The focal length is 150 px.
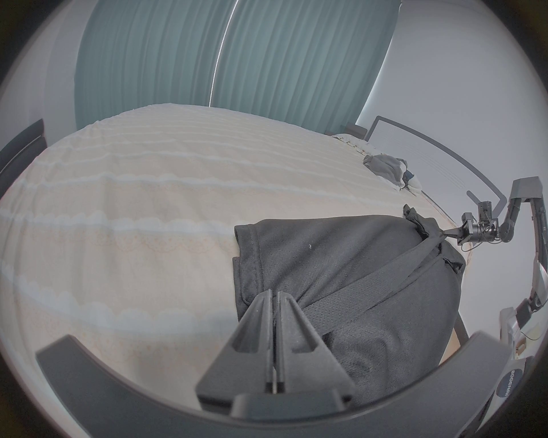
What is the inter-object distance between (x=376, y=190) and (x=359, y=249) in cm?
35.9

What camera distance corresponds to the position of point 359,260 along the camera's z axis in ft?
0.44

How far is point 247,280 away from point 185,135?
1.154 feet

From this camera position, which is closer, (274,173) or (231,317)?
(231,317)

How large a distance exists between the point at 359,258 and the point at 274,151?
297 millimetres

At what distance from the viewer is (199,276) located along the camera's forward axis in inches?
3.59

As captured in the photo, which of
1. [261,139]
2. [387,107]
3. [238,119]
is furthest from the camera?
[387,107]

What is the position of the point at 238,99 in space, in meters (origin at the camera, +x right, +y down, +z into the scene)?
(-0.341, -1.172, 1.180)

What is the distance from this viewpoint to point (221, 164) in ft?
0.70

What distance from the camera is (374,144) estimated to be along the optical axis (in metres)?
1.34

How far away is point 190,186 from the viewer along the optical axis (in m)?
0.16

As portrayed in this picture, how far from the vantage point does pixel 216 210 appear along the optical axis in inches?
5.60

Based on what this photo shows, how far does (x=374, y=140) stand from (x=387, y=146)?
0.609 feet

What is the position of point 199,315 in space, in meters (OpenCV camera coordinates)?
(-0.044, 0.057, 0.073)

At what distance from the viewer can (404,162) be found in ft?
1.86

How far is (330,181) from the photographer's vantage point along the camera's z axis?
304 millimetres

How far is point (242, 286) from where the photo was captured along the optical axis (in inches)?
3.64

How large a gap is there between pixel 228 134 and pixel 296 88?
57.19 inches

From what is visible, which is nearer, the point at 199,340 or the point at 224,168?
the point at 199,340

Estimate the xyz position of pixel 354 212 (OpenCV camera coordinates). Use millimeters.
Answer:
(136, -11, 232)

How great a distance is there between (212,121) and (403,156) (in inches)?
63.19

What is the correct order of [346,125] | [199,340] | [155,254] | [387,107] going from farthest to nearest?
[346,125]
[387,107]
[155,254]
[199,340]

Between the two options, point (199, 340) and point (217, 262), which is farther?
point (217, 262)
